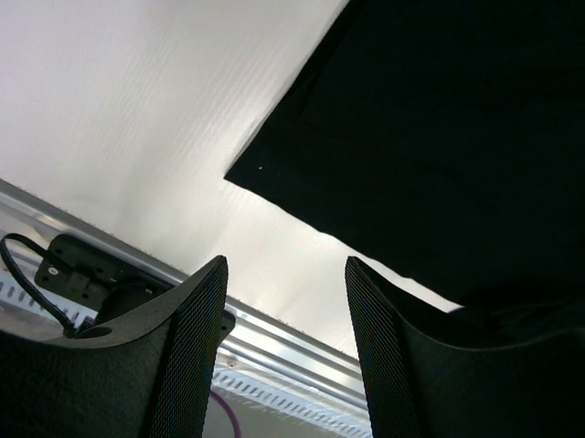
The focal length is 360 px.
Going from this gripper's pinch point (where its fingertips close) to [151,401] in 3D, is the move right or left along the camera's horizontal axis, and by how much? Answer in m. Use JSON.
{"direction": "left", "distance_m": 0.024}

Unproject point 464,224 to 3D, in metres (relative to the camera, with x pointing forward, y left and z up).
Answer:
(0.339, -0.163, -0.004)

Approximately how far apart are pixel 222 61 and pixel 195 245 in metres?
0.170

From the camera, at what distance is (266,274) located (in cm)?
36.9

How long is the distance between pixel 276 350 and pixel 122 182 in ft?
0.840

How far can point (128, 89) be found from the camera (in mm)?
276

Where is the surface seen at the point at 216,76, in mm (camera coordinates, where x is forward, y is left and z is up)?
(272, 59, 111)

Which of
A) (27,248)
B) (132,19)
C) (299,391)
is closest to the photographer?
(132,19)

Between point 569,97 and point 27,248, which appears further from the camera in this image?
point 27,248

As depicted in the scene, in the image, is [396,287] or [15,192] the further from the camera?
[15,192]

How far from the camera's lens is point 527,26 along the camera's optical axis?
0.835 feet

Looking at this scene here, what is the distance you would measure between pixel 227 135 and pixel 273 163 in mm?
45

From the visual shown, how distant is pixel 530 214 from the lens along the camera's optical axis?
334mm

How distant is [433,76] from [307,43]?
98 millimetres

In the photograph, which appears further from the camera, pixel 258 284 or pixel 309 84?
pixel 258 284

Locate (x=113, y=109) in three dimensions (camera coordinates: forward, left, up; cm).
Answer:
(28.3, 14.3, 8.9)

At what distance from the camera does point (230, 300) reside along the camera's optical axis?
0.388 metres

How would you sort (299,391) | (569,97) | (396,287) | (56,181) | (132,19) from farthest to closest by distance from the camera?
1. (299,391)
2. (56,181)
3. (569,97)
4. (132,19)
5. (396,287)

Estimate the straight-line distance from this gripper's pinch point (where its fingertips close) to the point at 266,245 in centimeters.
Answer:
20.3

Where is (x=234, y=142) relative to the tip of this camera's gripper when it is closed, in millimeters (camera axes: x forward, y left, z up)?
(149, 46, 83)

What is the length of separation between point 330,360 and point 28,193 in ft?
1.196

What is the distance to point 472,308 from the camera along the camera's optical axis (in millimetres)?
395

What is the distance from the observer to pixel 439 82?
0.892 ft

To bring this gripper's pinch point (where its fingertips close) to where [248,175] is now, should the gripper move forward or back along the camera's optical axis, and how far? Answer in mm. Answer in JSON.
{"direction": "forward", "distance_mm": 158}

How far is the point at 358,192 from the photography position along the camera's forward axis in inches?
12.55

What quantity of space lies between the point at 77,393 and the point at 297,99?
0.841ft

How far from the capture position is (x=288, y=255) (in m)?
0.358
